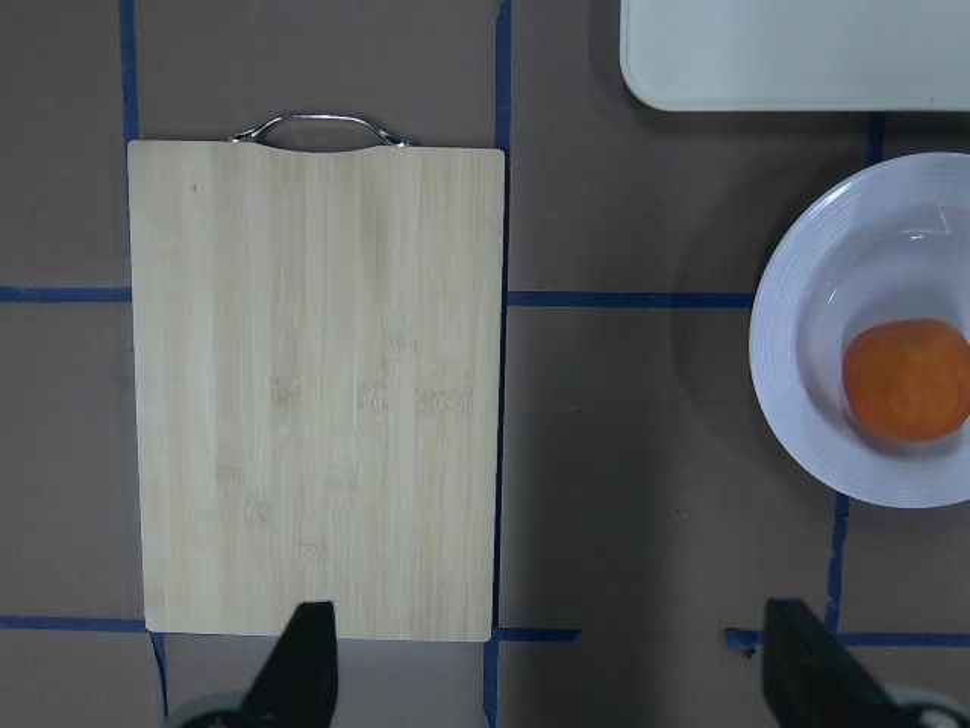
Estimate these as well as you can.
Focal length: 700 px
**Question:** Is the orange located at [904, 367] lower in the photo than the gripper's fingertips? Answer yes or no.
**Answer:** No.

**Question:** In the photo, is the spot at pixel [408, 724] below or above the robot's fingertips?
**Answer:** In the photo, the spot at pixel [408, 724] is below the robot's fingertips.

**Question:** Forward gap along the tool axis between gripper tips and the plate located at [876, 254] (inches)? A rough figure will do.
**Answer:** Close to 12 inches.

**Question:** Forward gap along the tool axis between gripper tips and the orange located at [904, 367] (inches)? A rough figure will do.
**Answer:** Close to 10 inches.

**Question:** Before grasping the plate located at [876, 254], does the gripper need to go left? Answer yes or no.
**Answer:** No

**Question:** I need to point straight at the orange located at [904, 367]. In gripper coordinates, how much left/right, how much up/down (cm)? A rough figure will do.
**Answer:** The gripper should go 23 centimetres to the right and 3 centimetres up.

